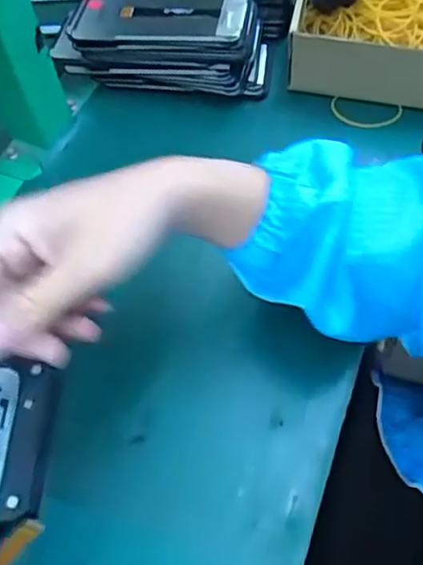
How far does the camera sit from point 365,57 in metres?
0.514

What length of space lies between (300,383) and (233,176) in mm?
165

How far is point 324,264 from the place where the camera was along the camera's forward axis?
0.362 m

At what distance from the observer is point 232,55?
531mm

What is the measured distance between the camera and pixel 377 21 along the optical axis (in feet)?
1.673

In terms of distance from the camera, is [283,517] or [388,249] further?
[283,517]

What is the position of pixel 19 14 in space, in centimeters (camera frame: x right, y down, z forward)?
(-14.0, -19.7, 44.4)

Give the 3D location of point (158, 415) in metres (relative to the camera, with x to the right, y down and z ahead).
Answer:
(-0.033, 0.083, 0.437)

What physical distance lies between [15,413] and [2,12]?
0.272 metres

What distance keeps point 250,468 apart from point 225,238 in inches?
6.02

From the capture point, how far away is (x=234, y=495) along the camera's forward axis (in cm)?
42.4

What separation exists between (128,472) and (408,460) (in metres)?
0.200

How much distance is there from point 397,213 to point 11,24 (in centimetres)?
30.4

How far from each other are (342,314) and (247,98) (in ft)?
0.868

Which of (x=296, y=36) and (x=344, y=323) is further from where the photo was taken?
(x=296, y=36)

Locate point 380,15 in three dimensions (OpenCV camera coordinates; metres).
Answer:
(0.149, -0.234, 0.510)

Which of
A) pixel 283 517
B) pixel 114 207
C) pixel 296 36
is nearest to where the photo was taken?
pixel 114 207

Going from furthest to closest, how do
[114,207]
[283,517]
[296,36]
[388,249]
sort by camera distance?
[296,36] > [283,517] > [388,249] > [114,207]

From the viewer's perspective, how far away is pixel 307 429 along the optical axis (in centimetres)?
43.5

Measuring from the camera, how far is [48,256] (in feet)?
1.100

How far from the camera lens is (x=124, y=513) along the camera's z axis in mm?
420

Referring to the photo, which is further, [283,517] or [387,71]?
[387,71]

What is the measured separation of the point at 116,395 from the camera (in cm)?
43.9
